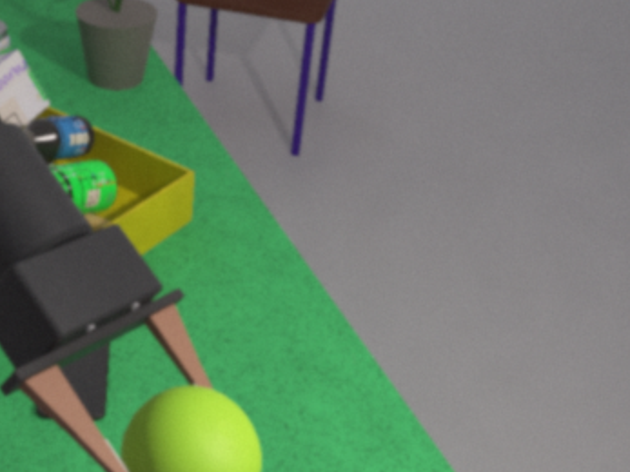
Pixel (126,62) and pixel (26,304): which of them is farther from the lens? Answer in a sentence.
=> Of pixel (126,62) and pixel (26,304), the more distant from the viewpoint is pixel (126,62).
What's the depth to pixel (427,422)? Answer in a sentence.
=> Pixel (427,422) lies at roughly 2.26 meters from the camera.
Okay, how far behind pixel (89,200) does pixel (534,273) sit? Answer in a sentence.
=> The difference in camera distance, pixel (534,273) minus pixel (89,200), is 1.51 meters.
